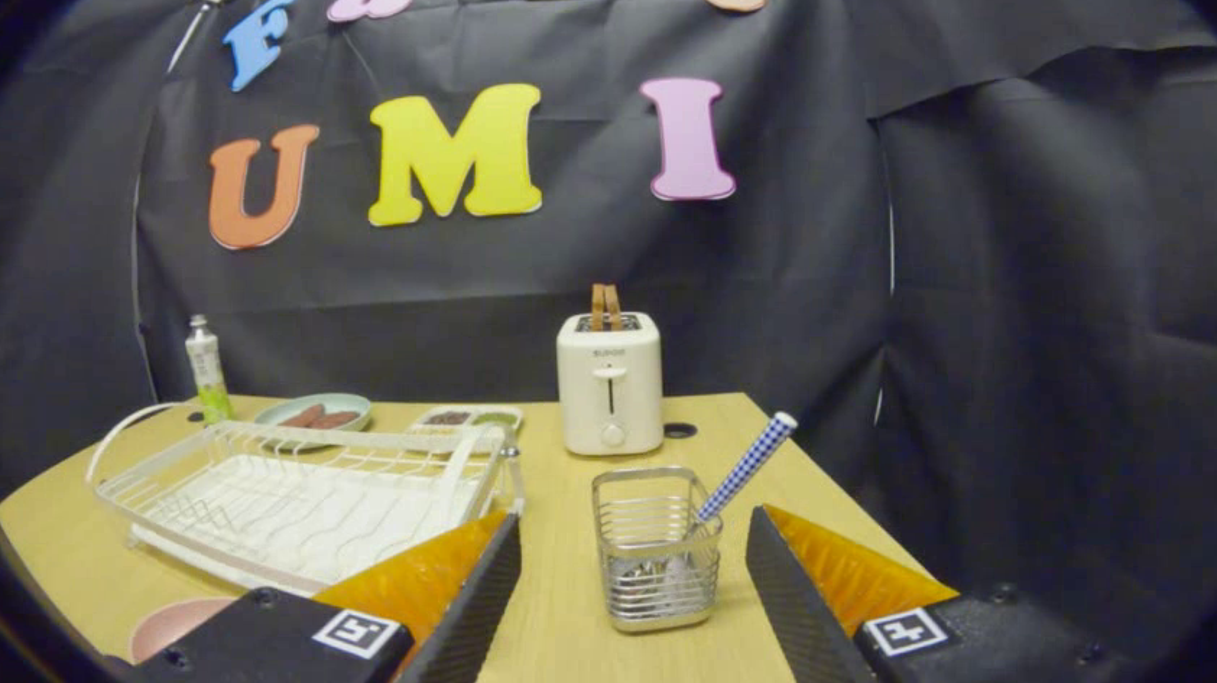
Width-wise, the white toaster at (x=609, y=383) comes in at twelve centimetres.
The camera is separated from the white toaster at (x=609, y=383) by fifty-two centimetres.
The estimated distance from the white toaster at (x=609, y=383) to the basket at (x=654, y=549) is thirty centimetres.
